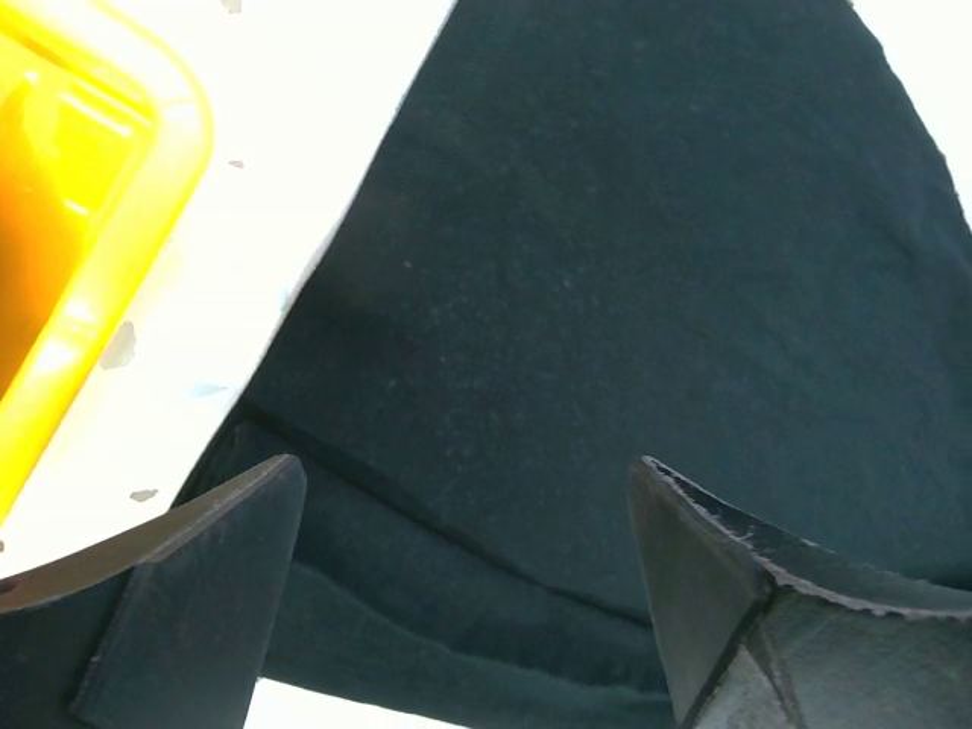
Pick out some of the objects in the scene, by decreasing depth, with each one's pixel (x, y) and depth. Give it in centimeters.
1. black cloth: [723, 242], 26.3 cm
2. yellow plastic tray: [107, 137], 16.5 cm

